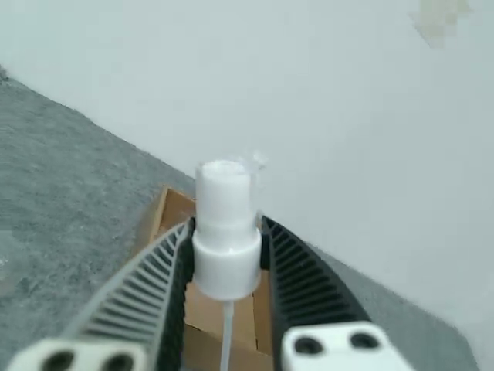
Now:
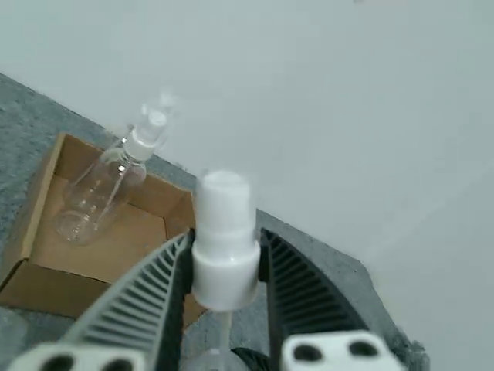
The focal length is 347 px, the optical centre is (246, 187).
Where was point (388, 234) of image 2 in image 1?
[490, 298]
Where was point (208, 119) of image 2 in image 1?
[291, 172]
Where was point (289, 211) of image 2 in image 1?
[373, 267]
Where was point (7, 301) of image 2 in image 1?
hidden
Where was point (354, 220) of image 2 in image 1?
[449, 281]
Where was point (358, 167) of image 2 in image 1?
[451, 222]
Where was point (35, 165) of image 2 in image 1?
[141, 215]
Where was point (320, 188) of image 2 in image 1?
[408, 244]
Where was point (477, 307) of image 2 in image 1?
out of view
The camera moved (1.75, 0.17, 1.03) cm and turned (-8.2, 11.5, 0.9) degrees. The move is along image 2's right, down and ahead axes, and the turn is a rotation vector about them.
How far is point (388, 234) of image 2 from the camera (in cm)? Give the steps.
Match in image 1: (490, 298)
Lens distortion: small
With the camera's turn undone = (490, 298) rotated by (8.2, -11.5, -0.9) degrees = (393, 234)
Shift in x = 393 - 388 = 5 px, too small to triangulate
Depth by eye ≈ 81.2 cm
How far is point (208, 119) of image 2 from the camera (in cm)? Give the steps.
Match in image 1: (291, 172)
Lens distortion: small
With the camera's turn undone = (291, 172) rotated by (8.2, -11.5, -0.9) degrees = (220, 121)
Shift in x = 220 - 208 = 12 px
Pixels from centre = 220 - 246 = -26 px
Depth = (focal length · move right - pixels from centre · move ahead) / shift = (347 · 1.75 - (-26) · 1.03) / 12 = (607.25 - (-26.78)) / 12 = 634.03 / 12 = 52.8 cm
